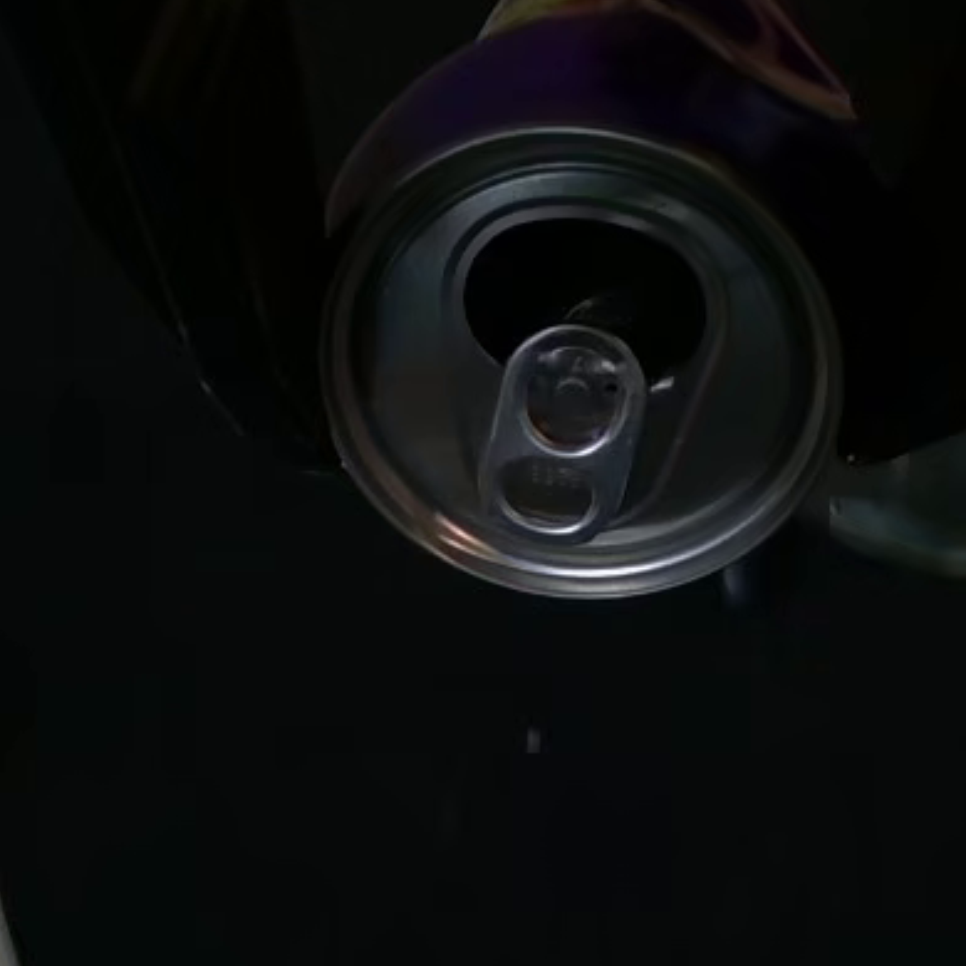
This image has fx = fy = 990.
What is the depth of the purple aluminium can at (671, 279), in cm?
8.2
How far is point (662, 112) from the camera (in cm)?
7.5
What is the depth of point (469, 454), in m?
0.093
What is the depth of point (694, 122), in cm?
7.5
